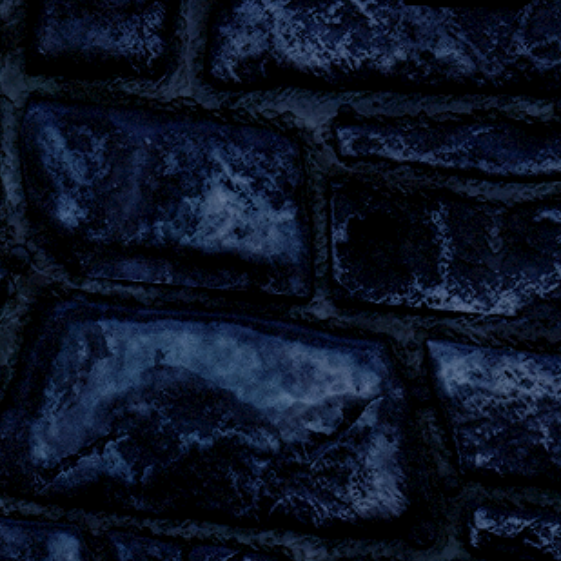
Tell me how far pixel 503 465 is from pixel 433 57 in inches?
43.8

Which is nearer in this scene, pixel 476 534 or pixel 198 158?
pixel 198 158

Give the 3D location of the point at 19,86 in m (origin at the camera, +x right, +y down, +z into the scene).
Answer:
(-0.77, -0.58, 1.56)

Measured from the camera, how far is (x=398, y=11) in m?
1.64

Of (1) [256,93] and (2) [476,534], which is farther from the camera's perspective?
(2) [476,534]

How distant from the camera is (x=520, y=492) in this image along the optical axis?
5.75ft

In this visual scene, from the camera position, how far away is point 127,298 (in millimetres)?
1636

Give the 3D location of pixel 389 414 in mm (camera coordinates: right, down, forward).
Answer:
(276, 355, 1714)

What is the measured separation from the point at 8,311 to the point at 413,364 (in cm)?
115

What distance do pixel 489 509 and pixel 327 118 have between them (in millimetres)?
1129

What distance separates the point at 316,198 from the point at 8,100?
950 mm

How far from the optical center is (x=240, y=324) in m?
1.67

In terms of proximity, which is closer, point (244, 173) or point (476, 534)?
point (244, 173)

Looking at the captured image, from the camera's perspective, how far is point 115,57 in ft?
5.19

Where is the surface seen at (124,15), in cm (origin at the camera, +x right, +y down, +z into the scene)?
(-45, -78, 158)

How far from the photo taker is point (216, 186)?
5.36ft

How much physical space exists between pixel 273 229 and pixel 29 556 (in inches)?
46.4

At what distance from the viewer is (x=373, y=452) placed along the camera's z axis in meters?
1.72

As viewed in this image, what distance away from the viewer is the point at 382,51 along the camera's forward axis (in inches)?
64.7

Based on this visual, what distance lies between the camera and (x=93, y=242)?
1.62 metres

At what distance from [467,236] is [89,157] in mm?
1073
